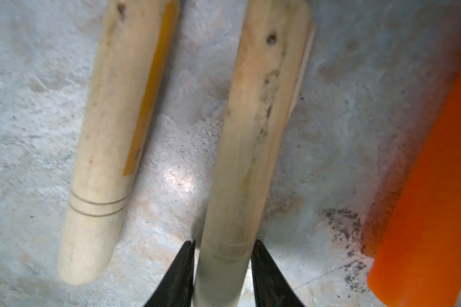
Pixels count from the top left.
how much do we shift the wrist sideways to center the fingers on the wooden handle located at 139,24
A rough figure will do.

Left by 26 mm.

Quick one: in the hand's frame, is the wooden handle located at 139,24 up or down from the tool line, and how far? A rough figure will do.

Up by 97 mm.

